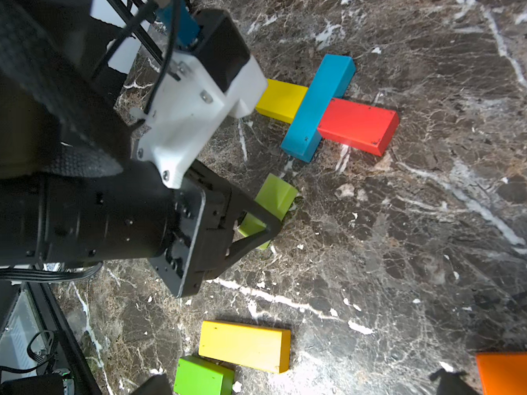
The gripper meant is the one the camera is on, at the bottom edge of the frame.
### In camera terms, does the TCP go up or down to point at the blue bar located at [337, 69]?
up

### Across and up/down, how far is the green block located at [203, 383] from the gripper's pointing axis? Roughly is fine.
left 9 centimeters; down 13 centimeters

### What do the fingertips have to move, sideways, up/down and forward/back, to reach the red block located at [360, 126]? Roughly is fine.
right 5 centimeters; up 7 centimeters; forward 16 centimeters

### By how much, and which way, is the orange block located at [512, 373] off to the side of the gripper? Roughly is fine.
right 11 centimeters

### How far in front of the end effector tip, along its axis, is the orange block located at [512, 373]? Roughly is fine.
about 3 centimeters

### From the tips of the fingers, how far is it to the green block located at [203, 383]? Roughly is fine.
about 18 centimeters

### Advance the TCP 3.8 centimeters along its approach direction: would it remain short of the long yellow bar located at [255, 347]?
yes

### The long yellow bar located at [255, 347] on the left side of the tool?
yes

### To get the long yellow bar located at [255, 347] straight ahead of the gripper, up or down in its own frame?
down

